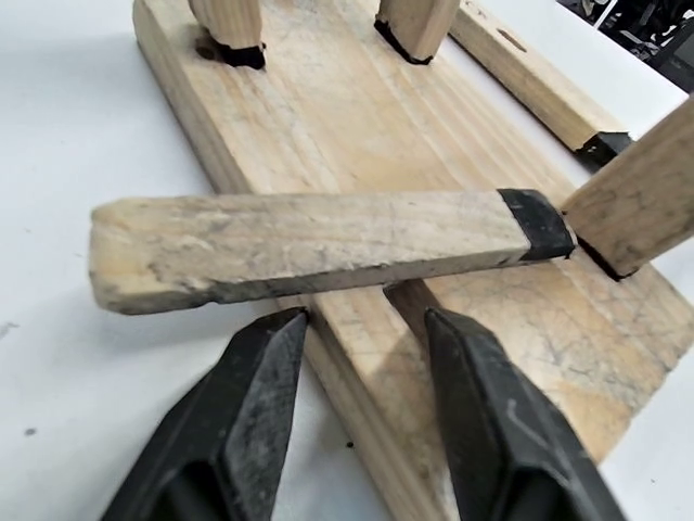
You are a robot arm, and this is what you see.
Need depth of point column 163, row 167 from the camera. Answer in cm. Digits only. 13.7
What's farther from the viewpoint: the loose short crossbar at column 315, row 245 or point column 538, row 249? point column 538, row 249
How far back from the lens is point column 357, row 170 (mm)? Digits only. 128
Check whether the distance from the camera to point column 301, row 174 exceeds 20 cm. no
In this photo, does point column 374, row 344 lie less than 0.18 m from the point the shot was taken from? yes
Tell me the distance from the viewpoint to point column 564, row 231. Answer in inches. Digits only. 5.0
